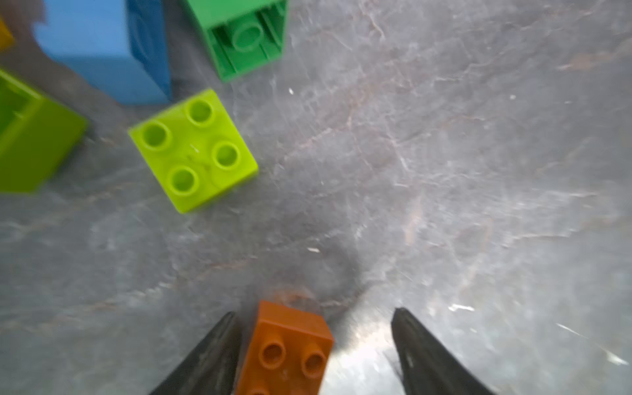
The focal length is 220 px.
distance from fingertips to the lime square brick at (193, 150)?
Roughly 8.1 cm
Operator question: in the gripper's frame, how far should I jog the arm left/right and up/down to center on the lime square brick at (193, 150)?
4.3 cm left, 6.7 cm up
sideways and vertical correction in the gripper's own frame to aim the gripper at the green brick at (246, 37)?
2.7 cm left, 10.2 cm up
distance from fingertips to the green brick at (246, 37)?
Roughly 11.5 cm
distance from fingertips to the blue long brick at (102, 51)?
Roughly 11.4 cm
